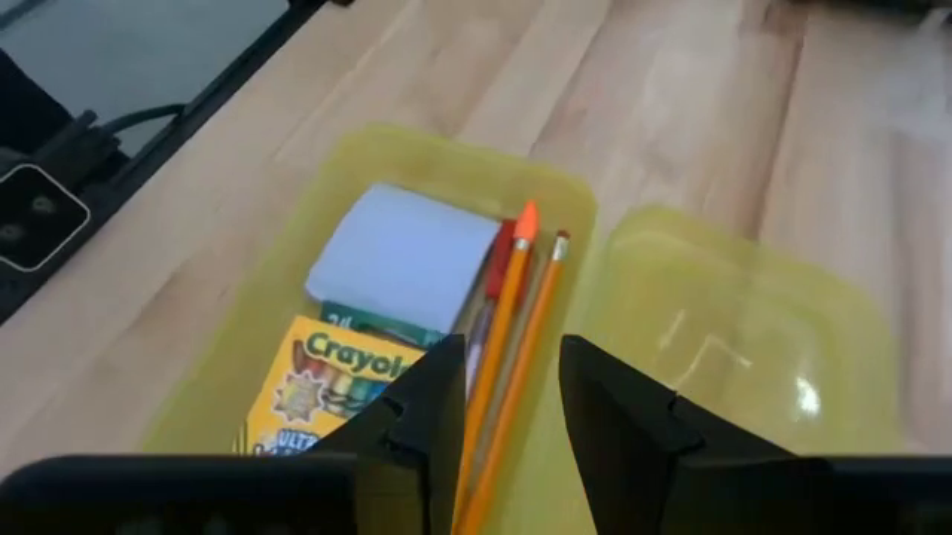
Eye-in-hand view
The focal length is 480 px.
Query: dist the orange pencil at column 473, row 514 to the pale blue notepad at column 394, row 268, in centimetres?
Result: The distance of the orange pencil at column 473, row 514 from the pale blue notepad at column 394, row 268 is about 11.7 centimetres.
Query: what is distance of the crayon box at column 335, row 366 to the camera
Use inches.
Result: Along the camera's viewing axis, the crayon box at column 335, row 366 is 7.8 inches out.
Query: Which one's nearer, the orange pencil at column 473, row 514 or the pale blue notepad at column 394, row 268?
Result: Out of the orange pencil at column 473, row 514 and the pale blue notepad at column 394, row 268, closest to the camera is the orange pencil.
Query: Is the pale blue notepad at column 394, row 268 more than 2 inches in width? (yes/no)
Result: yes
